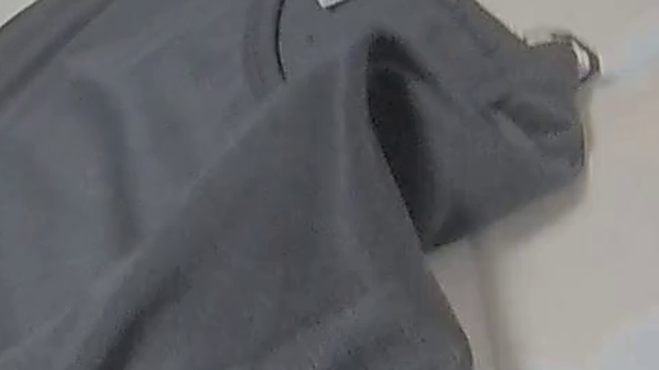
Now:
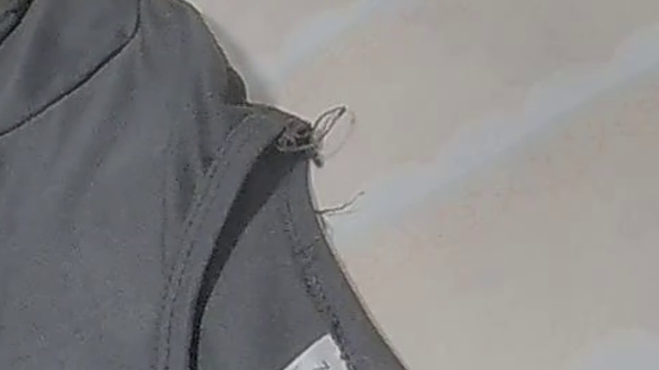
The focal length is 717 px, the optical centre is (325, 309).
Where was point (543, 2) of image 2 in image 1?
out of view
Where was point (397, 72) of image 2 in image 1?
out of view
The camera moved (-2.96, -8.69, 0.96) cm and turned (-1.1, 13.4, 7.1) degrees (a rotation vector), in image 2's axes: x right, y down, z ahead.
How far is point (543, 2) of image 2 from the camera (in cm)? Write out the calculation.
Match in image 1: out of view, so can't triangulate
Estimated depth: about 20.6 cm
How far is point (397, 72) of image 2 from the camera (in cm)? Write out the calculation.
Match in image 1: out of view, so can't triangulate
Estimated depth: about 21.6 cm
